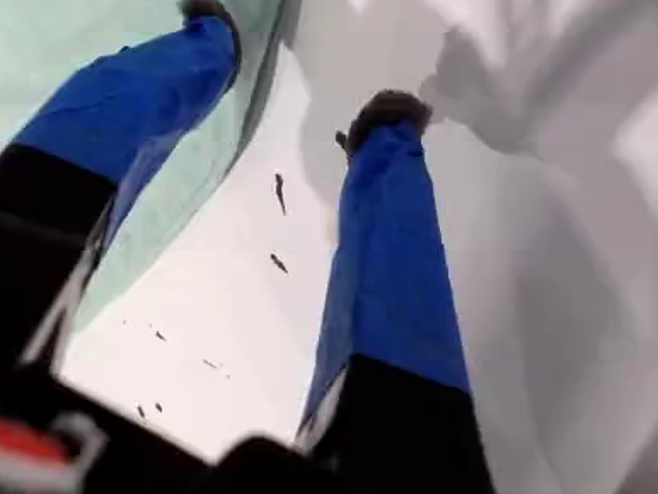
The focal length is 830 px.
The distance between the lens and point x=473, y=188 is 18.0 centimeters.
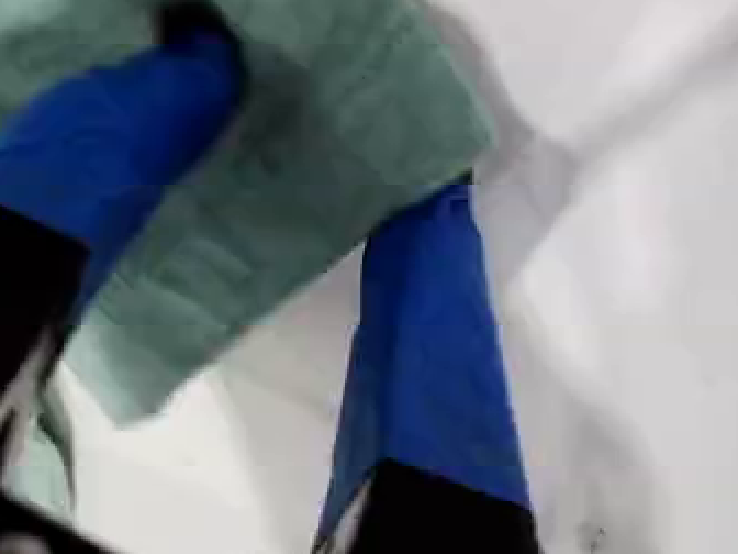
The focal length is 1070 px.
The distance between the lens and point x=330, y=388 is 24.6 centimeters.
